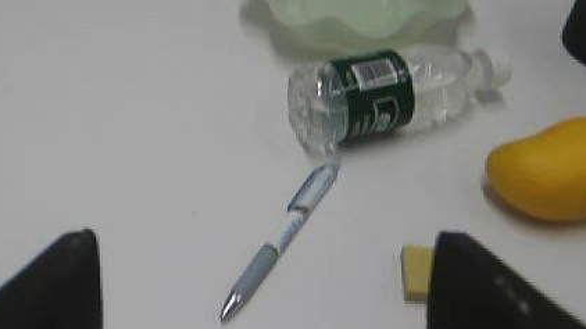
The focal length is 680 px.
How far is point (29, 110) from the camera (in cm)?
52.6
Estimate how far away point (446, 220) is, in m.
0.466
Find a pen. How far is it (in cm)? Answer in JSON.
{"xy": [320, 181], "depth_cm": 48.0}
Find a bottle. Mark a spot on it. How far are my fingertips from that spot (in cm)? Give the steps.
Where the fingertips would meet: pixel (259, 278), depth ~ 12.0 cm
Bottle: pixel (418, 86), depth ~ 49.6 cm
Ahead = object depth - fingertip depth = 49.6 - 12.0 = 37.6 cm
Right of the fingertips ~ 12.2 cm
Down from the fingertips ~ -4.0 cm
Straight-line distance = sqrt(ahead**2 + right**2 + down**2) = sqrt(37.6**2 + 12.2**2 + (-4.0)**2) = 39.7 cm
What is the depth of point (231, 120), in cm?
52.7
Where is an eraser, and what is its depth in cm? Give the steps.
Pixel: (415, 257)
Opposite edges: (417, 247), (417, 301)
Span in the image = 301 - 247 = 54 px
True span ~ 3.4 cm
Depth = focal length * true span / span in the image = 680 * 3.4 / 54 = 42.8 cm
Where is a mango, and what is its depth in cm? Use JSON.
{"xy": [582, 170], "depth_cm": 43.9}
